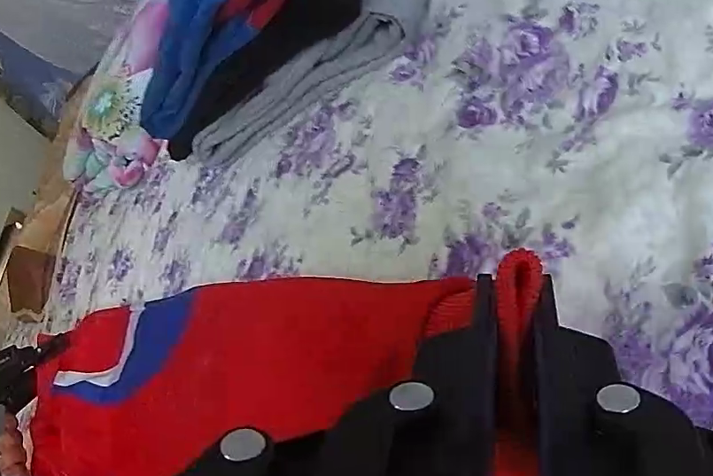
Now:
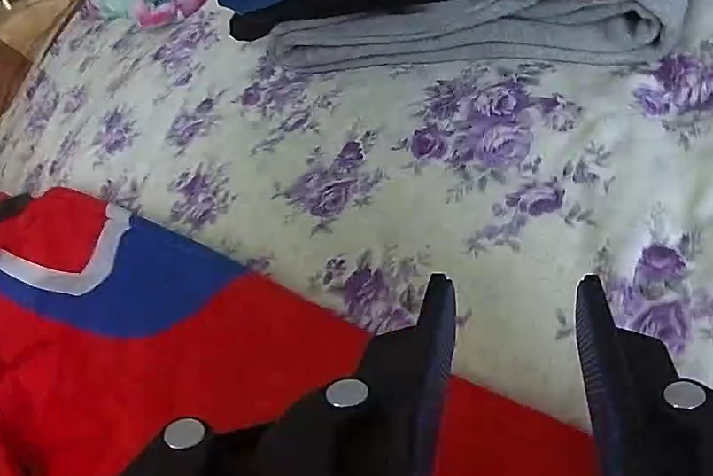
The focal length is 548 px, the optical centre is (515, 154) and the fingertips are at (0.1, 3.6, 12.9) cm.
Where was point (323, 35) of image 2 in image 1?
[223, 132]
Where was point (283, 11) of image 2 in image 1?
[192, 126]
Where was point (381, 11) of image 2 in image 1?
[247, 97]
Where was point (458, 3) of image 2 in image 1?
[283, 69]
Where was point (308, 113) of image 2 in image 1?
[227, 188]
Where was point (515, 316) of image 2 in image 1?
[327, 239]
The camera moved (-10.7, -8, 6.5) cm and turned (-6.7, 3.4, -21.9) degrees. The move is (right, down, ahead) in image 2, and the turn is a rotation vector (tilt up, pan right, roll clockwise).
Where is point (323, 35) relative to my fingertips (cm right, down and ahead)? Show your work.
Same point in image 1: (223, 132)
Lens distortion: too large to triangulate
Depth ≈ 29.0 cm
Right of the camera ≈ -10.8 cm
Down from the camera ≈ -6.7 cm
Offset = (right, down, depth) - fingertips = (-10.8, -6.7, 29.0) - (0.1, 3.6, 12.9) = (-10.9, -10.3, 16.1) cm
If I closed now, would that point be between the fingertips? no
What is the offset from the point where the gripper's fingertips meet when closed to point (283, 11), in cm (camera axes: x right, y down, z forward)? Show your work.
Same point in image 1: (192, 126)
Lens distortion: too large to triangulate
Depth ≈ 28.0 cm
Right of the camera ≈ -13.0 cm
Down from the camera ≈ -8.0 cm
Offset = (right, down, depth) - fingertips = (-13.0, -8.0, 28.0) - (0.1, 3.6, 12.9) = (-13.1, -11.6, 15.1) cm
If I closed now, would that point be between the fingertips? no
